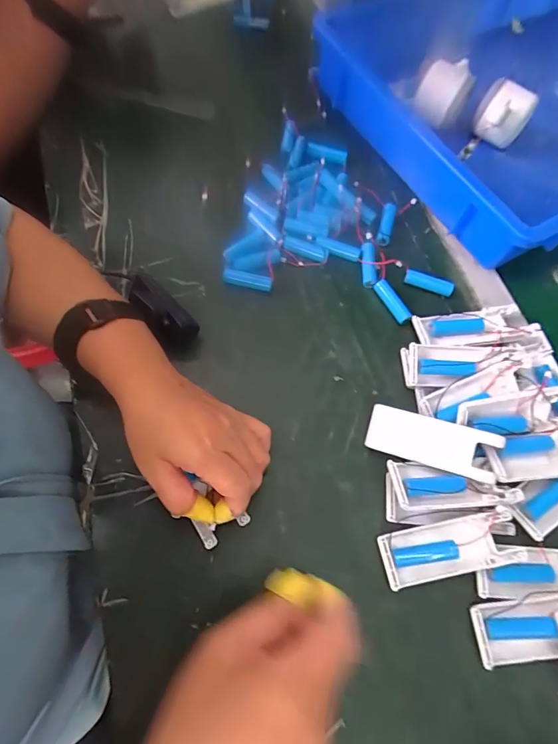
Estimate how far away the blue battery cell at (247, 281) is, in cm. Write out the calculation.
Endpoints: (222, 275), (272, 285)
Physical size ≈ 5.1 cm
Apparent size = √((272 - 222)² + (285 - 275)²) = 51 px
Focal length ≈ 390 px
Depth = focal length · physical size / apparent size = 390 · 5.1 / 51 = 39.0 cm
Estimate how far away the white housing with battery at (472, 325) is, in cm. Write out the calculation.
Endpoints: (411, 324), (539, 325)
Physical size ≈ 12.7 cm
Apparent size = √((539 - 411)² + (325 - 324)²) = 128 px
Depth = focal length · physical size / apparent size = 390 · 12.7 / 128 = 38.7 cm
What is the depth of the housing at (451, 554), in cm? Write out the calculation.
Endpoints: (387, 580), (522, 547)
Physical size ≈ 10.9 cm
Apparent size = √((522 - 387)² + (580 - 547)²) = 139 px
Depth = focal length · physical size / apparent size = 390 · 10.9 / 139 = 30.6 cm
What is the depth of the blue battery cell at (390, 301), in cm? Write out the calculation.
Endpoints: (376, 281), (407, 322)
Physical size ≈ 5.2 cm
Apparent size = √((407 - 376)² + (322 - 281)²) = 51 px
Depth = focal length · physical size / apparent size = 390 · 5.2 / 51 = 39.8 cm
